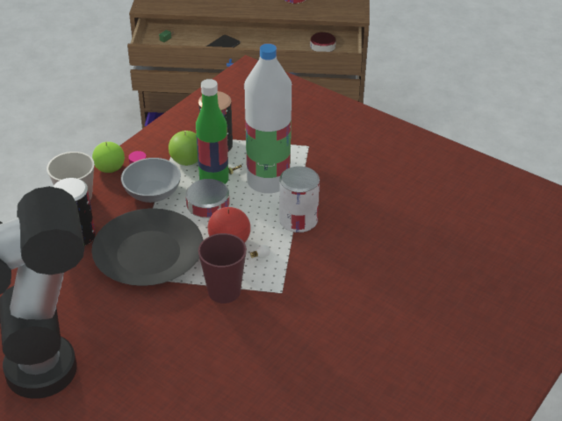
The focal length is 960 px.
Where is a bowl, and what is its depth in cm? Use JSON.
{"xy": [151, 179], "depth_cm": 192.9}
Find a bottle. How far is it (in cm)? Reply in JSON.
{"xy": [267, 122], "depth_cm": 179.0}
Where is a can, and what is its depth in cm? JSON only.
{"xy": [206, 197], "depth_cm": 184.4}
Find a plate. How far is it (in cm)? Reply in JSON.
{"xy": [147, 246], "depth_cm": 178.6}
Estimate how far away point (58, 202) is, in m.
1.368
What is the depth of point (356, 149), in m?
2.016
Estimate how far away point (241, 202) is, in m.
1.888
